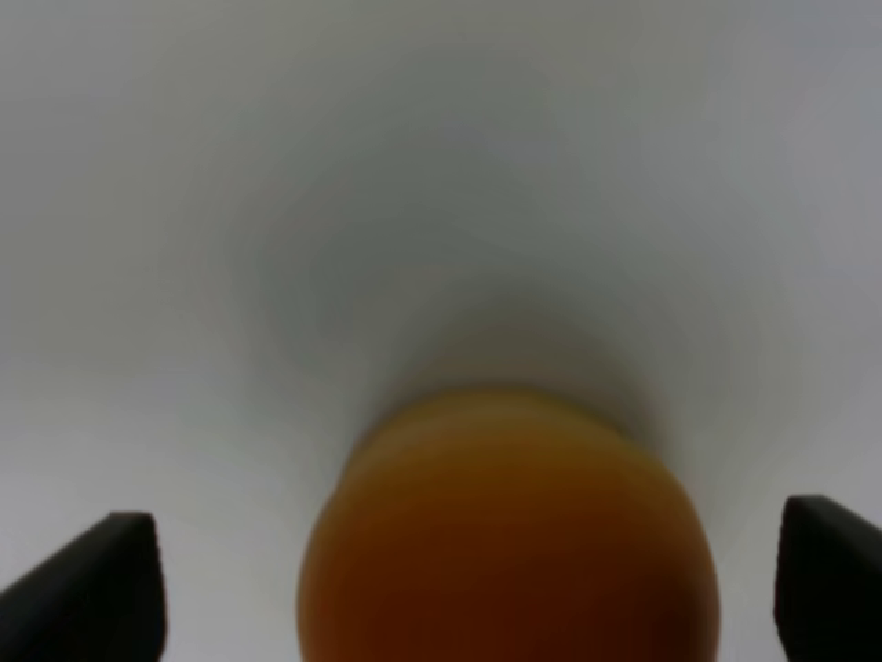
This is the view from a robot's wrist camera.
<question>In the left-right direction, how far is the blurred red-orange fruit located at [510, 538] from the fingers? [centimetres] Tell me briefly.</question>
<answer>0.6 centimeters to the right or so.</answer>
